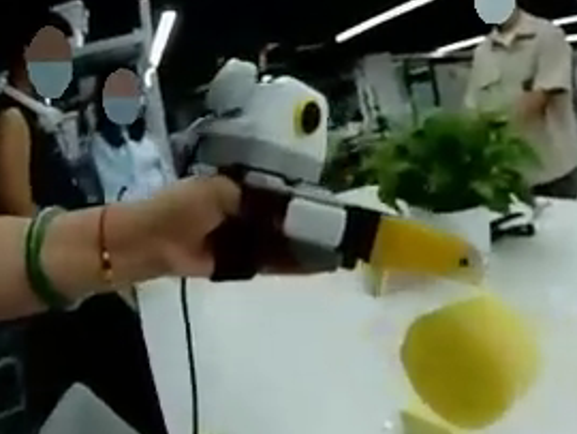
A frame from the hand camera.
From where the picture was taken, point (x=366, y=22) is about 542.4 cm away.
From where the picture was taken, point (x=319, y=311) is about 88.7 cm away.
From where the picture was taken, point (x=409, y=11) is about 536.4 cm away.
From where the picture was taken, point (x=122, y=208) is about 30.0 cm away.
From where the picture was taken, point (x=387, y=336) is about 70.0 cm away.
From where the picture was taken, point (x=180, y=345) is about 90.0 cm away.
